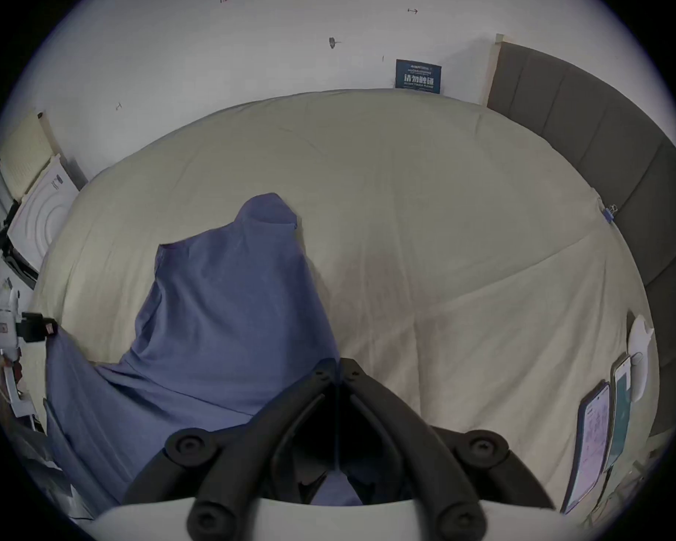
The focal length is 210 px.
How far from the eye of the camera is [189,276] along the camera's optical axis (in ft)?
0.598

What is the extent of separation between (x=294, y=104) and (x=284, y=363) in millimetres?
590

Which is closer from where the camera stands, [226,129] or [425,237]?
[425,237]

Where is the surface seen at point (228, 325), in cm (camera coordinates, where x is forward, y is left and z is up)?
(16.2, 9.4, -4.7)

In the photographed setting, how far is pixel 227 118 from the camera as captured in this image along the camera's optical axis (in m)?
0.453

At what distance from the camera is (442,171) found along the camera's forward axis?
0.754 feet

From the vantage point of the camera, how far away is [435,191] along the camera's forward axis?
209mm

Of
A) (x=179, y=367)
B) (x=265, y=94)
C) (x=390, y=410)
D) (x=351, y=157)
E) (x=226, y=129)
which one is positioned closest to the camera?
(x=390, y=410)

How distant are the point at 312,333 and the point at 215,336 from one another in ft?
0.295

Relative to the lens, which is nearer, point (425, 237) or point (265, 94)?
point (425, 237)

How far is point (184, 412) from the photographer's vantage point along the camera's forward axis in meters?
0.125

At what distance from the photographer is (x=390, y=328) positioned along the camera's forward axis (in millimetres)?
142

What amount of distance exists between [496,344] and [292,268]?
0.577 feet

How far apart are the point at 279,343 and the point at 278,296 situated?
0.122 feet

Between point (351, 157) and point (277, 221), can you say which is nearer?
point (277, 221)

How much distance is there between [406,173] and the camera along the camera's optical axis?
0.228 m

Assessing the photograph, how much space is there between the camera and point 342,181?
0.224 metres

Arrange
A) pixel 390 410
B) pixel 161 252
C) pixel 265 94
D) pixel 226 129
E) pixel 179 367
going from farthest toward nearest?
pixel 265 94
pixel 226 129
pixel 161 252
pixel 179 367
pixel 390 410

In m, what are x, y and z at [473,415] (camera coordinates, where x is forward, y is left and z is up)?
(0.105, -0.096, -0.102)

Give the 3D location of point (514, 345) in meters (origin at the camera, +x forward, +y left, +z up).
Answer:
(0.123, -0.143, -0.061)

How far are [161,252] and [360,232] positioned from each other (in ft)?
0.757

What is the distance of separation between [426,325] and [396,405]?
0.088 metres

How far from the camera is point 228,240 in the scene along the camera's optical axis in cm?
19.5
